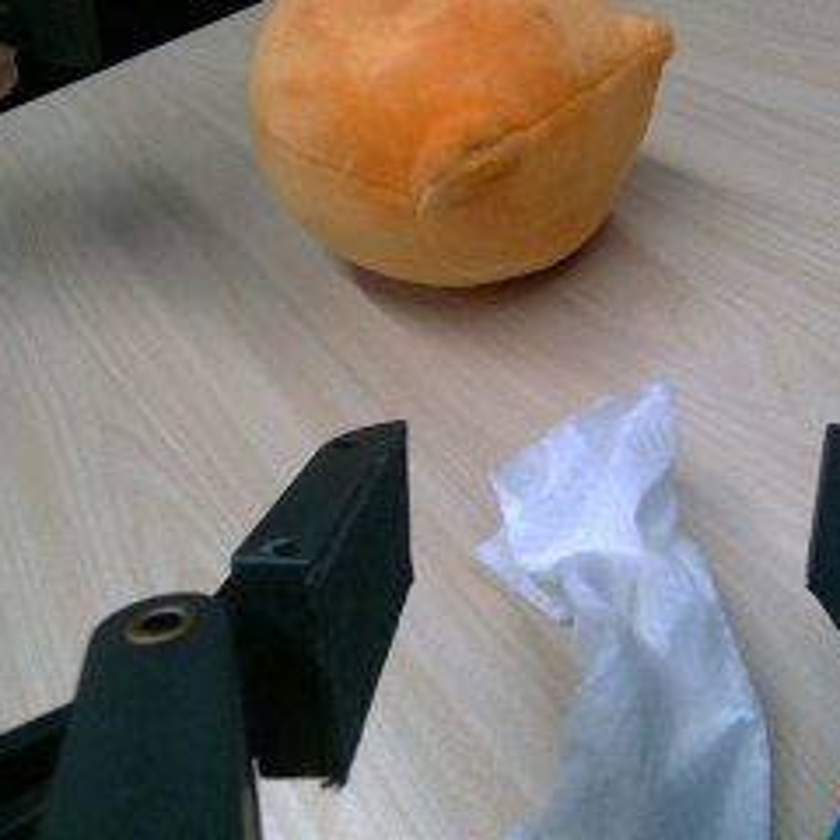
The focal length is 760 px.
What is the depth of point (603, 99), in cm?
23.0
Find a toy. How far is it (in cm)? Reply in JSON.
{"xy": [453, 113], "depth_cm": 21.4}
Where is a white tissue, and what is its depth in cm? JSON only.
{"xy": [666, 768], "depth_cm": 15.4}
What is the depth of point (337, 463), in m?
0.089
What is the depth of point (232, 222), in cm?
35.0
